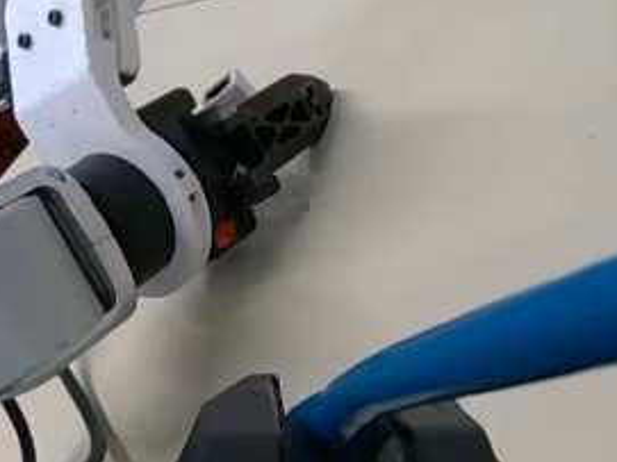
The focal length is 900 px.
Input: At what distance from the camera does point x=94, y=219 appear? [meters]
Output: Maybe 0.283 m.
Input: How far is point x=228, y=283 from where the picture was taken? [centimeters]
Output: Approximately 36.5 cm.
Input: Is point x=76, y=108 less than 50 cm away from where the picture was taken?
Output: Yes
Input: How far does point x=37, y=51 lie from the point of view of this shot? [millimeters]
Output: The depth is 314 mm.
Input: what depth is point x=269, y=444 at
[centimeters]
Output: 7.6 cm, roughly.
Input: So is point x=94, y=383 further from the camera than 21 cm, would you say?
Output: Yes
